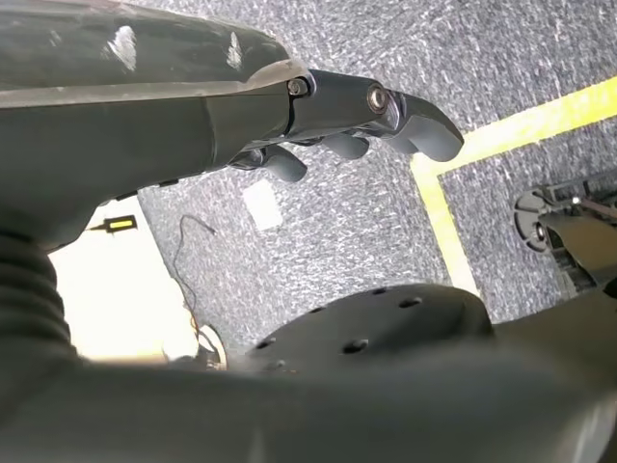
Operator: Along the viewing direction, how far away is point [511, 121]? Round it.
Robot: Approximately 68 centimeters.
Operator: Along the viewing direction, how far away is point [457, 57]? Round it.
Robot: Approximately 74 centimeters.
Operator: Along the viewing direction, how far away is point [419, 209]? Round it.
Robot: Approximately 86 centimeters.
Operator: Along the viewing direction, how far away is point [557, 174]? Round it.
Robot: Approximately 64 centimeters.
